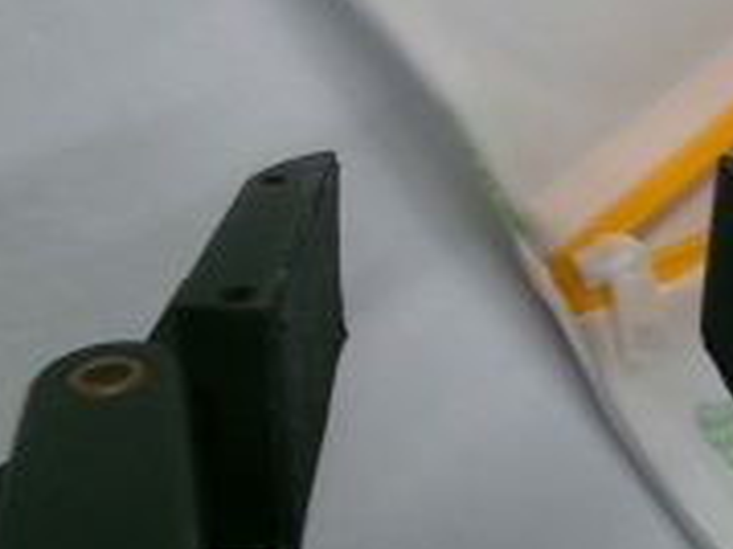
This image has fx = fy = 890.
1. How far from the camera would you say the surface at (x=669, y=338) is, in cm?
16.1cm
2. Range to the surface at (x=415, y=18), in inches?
6.3in
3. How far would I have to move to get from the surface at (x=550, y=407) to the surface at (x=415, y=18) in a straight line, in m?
0.073m
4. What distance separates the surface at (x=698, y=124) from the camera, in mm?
177mm
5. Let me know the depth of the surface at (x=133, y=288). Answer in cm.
13.2cm
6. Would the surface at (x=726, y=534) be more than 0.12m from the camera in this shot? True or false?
true
